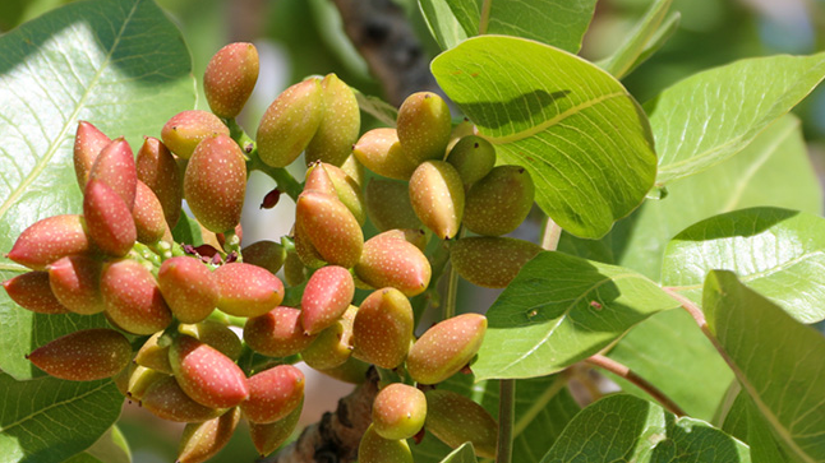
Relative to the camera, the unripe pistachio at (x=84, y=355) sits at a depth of 272 mm.
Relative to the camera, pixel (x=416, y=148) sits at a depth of 292 mm.
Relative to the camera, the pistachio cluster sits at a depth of 287 mm.
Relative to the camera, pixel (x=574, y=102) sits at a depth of 272 mm.
